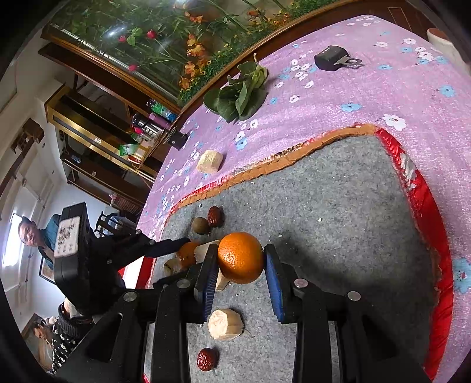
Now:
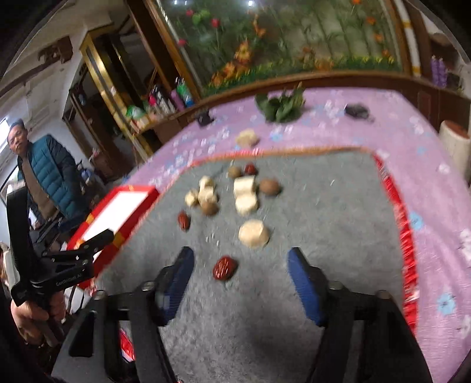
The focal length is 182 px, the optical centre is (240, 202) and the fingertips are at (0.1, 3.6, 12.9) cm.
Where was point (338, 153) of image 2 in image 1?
[323, 149]
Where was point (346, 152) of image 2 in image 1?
[335, 144]
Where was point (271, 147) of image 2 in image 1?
[235, 166]
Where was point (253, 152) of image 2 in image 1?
[217, 181]
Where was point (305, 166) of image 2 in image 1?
[279, 188]
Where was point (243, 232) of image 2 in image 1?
[211, 329]
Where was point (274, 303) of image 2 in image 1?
out of view
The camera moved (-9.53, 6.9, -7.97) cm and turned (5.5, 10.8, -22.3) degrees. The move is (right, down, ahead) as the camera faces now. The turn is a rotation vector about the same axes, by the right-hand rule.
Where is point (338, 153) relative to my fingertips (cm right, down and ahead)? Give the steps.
Match in image 1: (323, 149)
Lens distortion: too large to triangulate
Depth: about 24.2 cm
Right of the camera: about 15.1 cm
Down from the camera: about -7.5 cm
From the fingertips = (right, down, depth) - fingertips = (15.1, -7.5, 24.2) - (0.1, 3.6, 12.9) = (15.0, -11.1, 11.3) cm
Would the fingertips close on that exact spot? no
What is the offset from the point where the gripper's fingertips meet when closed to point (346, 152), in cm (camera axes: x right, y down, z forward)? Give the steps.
Match in image 1: (335, 144)
Lens distortion: too large to triangulate
Depth: about 23.3 cm
Right of the camera: about 16.1 cm
Down from the camera: about -7.5 cm
From the fingertips = (right, down, depth) - fingertips = (16.1, -7.5, 23.3) - (0.1, 3.6, 12.9) = (16.0, -11.1, 10.4) cm
Would the fingertips close on that exact spot? no
